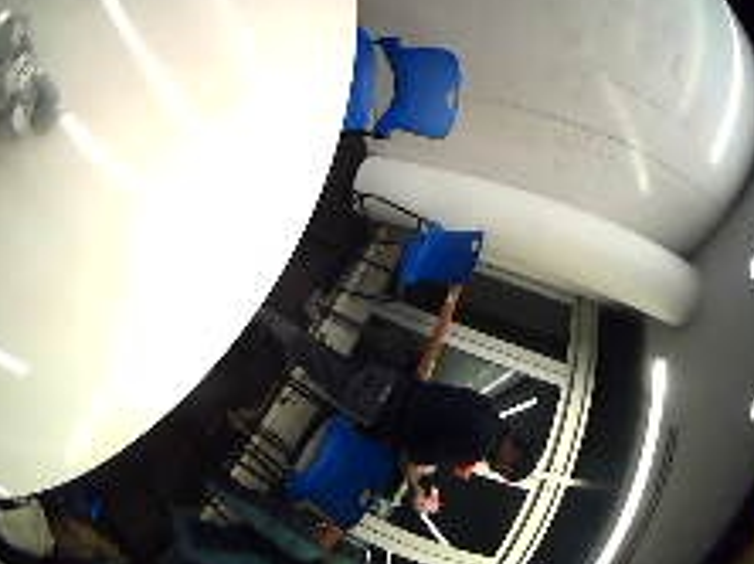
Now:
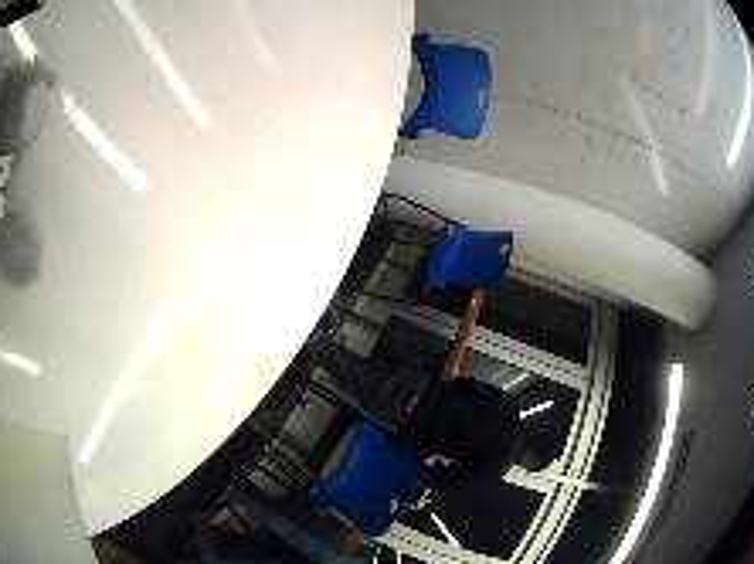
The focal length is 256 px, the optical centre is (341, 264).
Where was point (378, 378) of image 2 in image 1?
[350, 370]
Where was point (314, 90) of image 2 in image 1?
[243, 98]
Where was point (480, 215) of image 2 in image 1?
[455, 215]
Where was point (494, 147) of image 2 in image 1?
[467, 148]
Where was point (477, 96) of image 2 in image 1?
[446, 96]
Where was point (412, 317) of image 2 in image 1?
[389, 315]
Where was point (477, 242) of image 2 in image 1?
[449, 239]
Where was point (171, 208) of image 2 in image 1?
[122, 197]
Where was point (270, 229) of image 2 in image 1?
[205, 215]
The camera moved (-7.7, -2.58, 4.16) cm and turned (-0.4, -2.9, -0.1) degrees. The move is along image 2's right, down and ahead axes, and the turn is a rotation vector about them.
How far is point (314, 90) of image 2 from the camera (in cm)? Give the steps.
In image 1: (243, 98)
Lens distortion: too large to triangulate
Estimated depth ≈ 22.8 cm
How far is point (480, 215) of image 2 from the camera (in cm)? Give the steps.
In image 1: (455, 215)
Lens distortion: too large to triangulate
Estimated depth ≈ 169.9 cm
